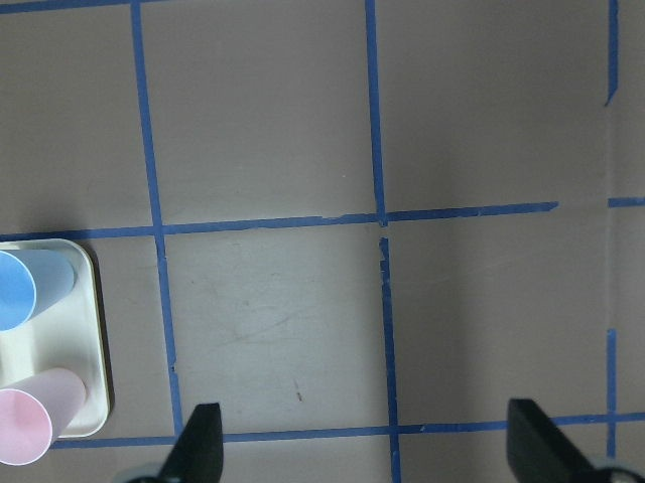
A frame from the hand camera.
hand lateral shift for the pale blue IKEA cup = Left 11.1 inches
approach-axis distance from the jaw tips to the pale blue IKEA cup = 10.8 inches
